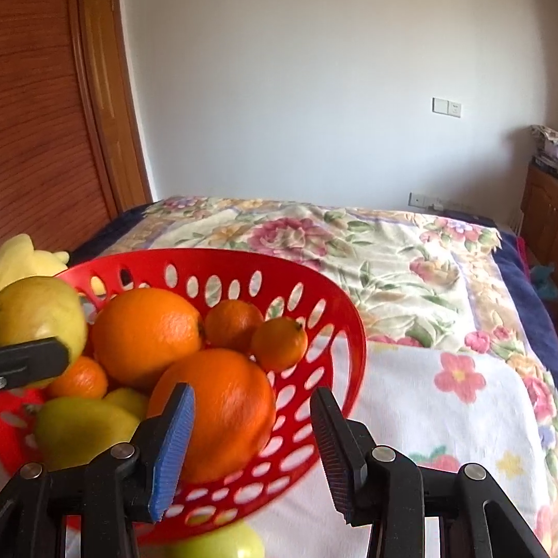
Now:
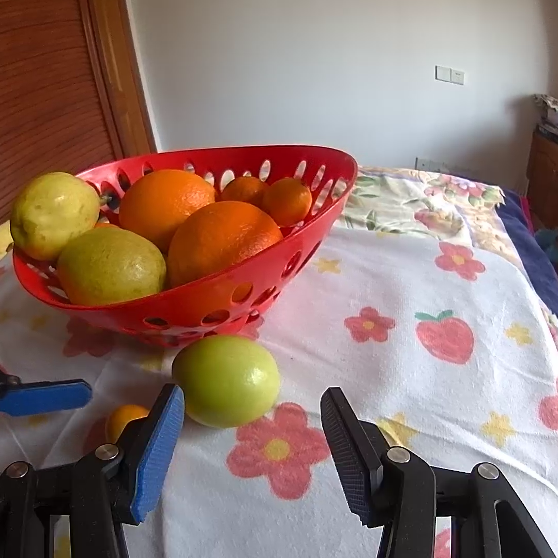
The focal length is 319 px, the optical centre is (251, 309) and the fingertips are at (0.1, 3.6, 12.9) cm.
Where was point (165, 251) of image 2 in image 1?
[146, 398]
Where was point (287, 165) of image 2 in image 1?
[281, 285]
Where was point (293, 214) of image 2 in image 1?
[285, 363]
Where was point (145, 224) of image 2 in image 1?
[124, 364]
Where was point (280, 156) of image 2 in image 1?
[272, 270]
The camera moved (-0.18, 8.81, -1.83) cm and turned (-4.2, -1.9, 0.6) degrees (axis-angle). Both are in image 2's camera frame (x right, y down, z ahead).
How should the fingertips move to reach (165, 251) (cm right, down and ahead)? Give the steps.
Match in image 1: (146, 398)
Lens distortion: small
Corrected for the turn = (146, 398) rotated by (4.2, 1.9, -0.6) degrees = (160, 373)
Shift in y = 373 - 251 = 122 px
Pixels from centre = 373 - 309 = 64 px
Depth = (focal length * move down - pixels from centre * move ahead) / shift = (319 * 8.81 - 64 * (-1.83)) / 122 = (2810.39 - (-117.12)) / 122 = 2927.51 / 122 = 24.0 cm
Right of the camera: about -6.7 cm
Down from the camera: about -4.5 cm
Offset = (right, down, depth) - fingertips = (-6.7, -4.5, 24.0) - (0.1, 3.6, 12.9) = (-6.8, -8.1, 11.1) cm
Between the fingers? no
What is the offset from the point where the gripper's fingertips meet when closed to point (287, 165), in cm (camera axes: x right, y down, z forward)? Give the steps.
Match in image 1: (281, 285)
Lens distortion: too large to triangulate
Depth by eye: about 25.7 cm
Right of the camera: about 3.1 cm
Down from the camera: about -12.6 cm
Offset = (right, down, depth) - fingertips = (3.1, -12.6, 25.7) - (0.1, 3.6, 12.9) = (3.0, -16.2, 12.8) cm
Between the fingers? no
